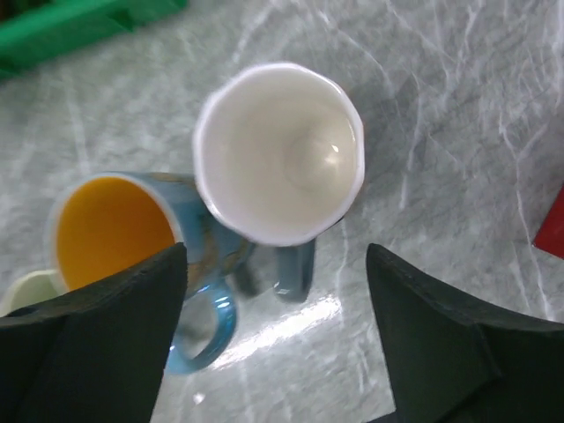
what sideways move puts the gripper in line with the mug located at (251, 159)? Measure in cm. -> left by 1.6 cm
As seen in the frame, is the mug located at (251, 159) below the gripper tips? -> no
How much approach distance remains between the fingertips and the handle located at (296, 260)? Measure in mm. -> 12 mm
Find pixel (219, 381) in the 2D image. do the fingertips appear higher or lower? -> higher
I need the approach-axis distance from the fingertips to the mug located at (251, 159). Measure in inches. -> 2.6 in
